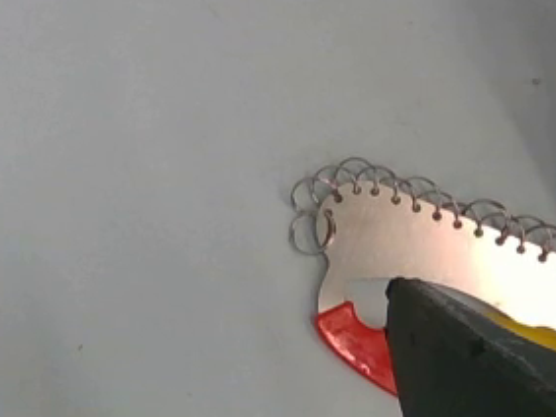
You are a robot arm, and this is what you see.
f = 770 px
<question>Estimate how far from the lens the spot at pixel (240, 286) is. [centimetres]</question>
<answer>36.1 cm</answer>
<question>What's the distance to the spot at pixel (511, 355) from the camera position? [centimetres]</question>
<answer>11.2 cm</answer>
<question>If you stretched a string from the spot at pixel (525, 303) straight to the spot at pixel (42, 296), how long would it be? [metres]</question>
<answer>0.223 m</answer>
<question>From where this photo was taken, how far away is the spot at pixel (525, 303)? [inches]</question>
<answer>14.4 in</answer>
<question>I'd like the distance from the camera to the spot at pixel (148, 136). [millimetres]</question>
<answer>379 mm</answer>
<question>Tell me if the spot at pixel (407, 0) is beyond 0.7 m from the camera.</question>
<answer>no</answer>
